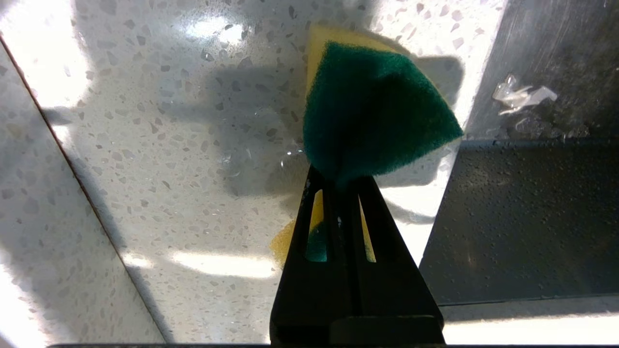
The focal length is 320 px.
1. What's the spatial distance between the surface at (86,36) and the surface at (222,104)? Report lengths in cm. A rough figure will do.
roughly 5 cm
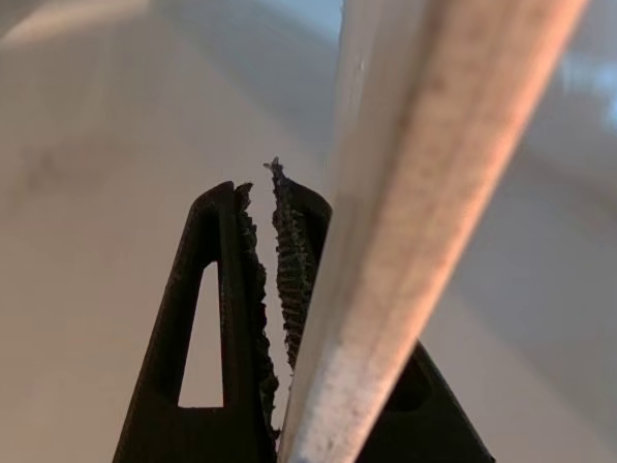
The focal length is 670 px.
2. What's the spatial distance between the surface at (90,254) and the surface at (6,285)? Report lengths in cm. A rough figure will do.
roughly 5 cm
